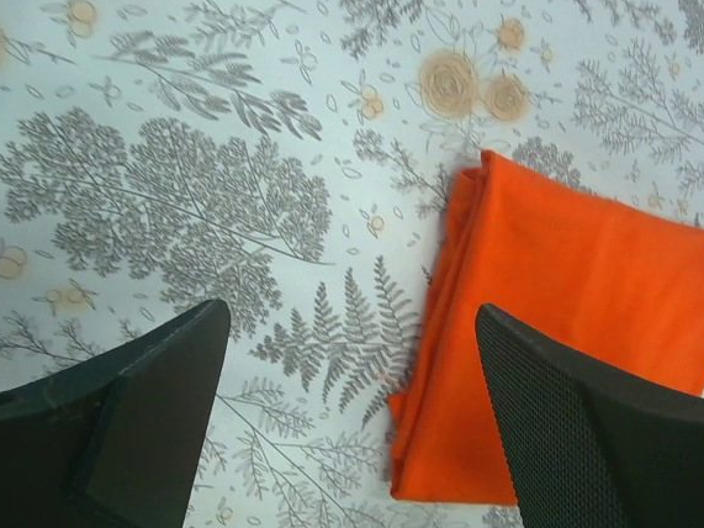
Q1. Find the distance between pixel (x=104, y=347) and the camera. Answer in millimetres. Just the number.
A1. 233

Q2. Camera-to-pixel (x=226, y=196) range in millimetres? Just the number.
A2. 245

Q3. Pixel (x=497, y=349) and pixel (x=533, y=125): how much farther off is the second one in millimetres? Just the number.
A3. 178

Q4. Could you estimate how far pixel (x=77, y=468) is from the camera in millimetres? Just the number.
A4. 72

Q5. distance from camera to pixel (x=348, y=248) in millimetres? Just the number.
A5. 271

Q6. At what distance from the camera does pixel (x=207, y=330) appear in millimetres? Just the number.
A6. 132

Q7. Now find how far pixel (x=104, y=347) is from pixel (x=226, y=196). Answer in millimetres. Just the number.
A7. 94

